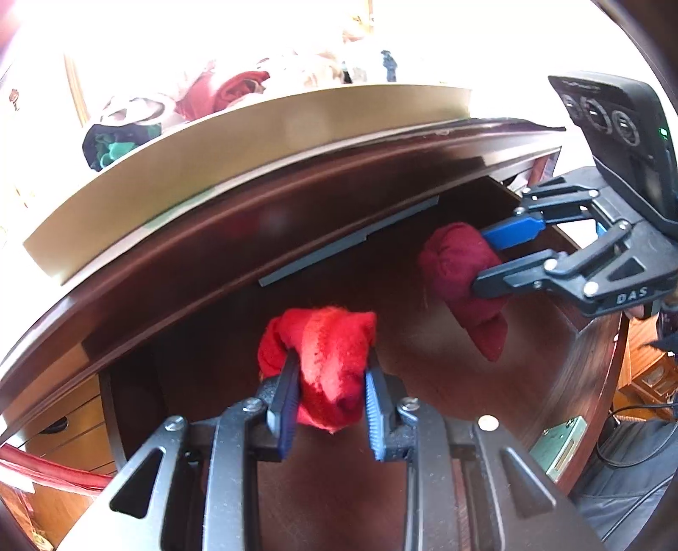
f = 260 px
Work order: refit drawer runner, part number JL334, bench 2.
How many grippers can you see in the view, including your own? There are two grippers.
Let me know the depth of the tan board @ x=254, y=139. Answer in centimeters. 9 centimetres
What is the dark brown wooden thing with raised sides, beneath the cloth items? It is an open drawer.
What's the spatial distance between the spot @ x=458, y=271 and the spot at x=348, y=368, in centimeters? 9 centimetres
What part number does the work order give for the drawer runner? JL334
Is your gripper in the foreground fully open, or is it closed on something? Closed on something
